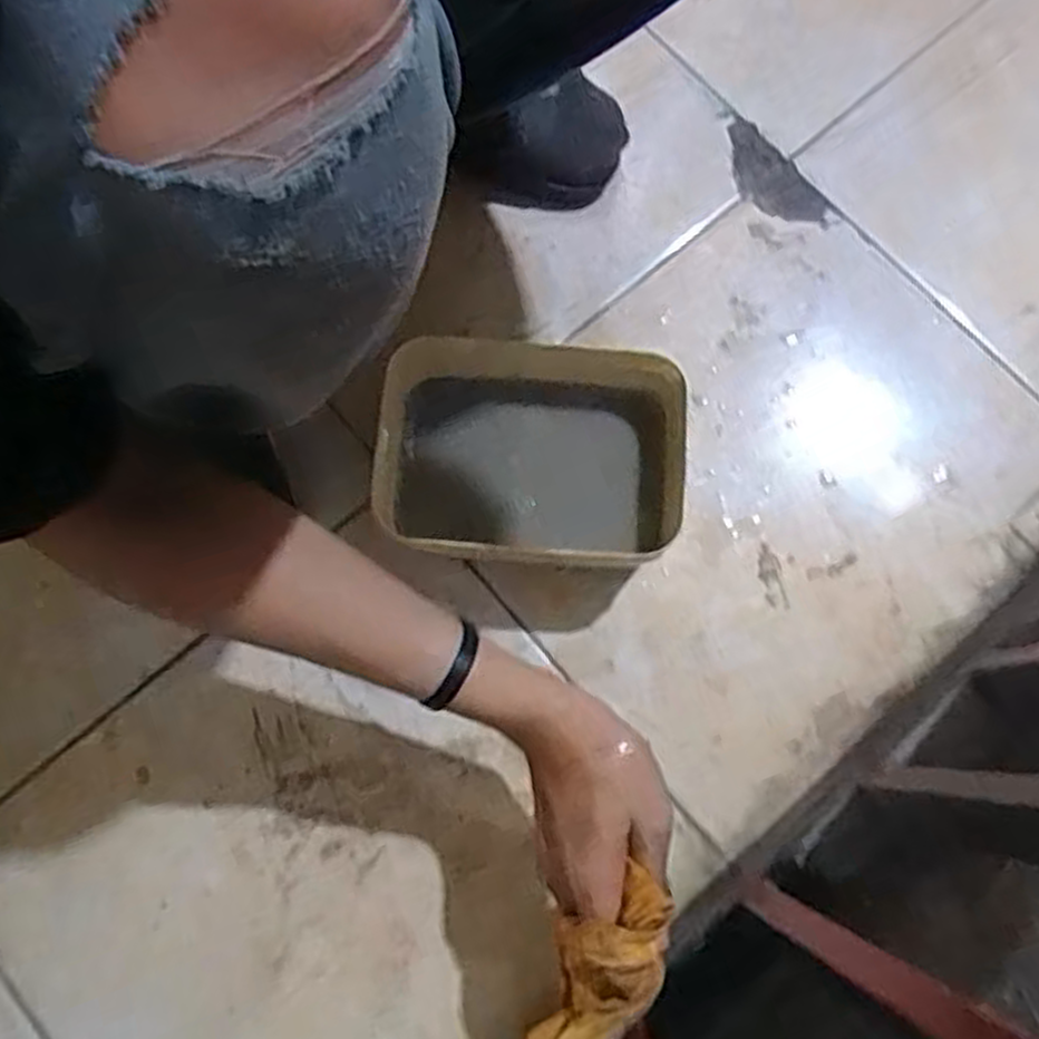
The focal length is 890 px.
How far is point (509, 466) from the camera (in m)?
0.56
